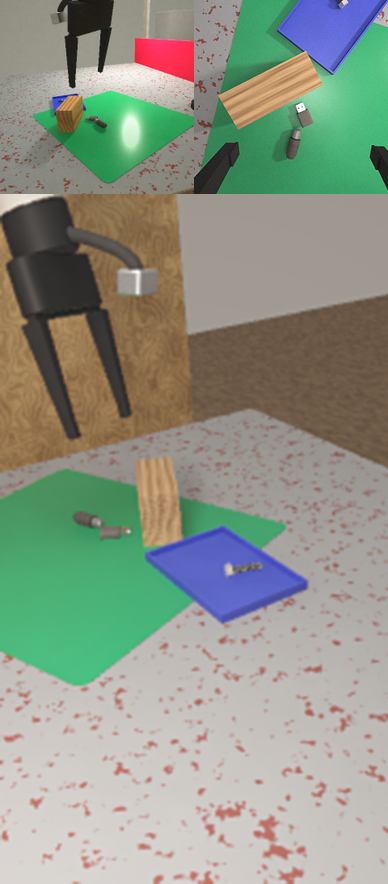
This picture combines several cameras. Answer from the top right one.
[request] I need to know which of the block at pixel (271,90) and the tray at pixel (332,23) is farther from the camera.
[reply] the tray
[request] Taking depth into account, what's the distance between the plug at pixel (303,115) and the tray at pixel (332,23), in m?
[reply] roughly 0.140 meters
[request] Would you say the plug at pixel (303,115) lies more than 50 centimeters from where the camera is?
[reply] no
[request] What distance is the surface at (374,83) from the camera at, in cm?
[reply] roughly 26.7 centimeters
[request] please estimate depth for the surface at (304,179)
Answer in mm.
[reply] roughly 273 millimeters
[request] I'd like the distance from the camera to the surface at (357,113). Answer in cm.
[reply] roughly 26.9 centimeters
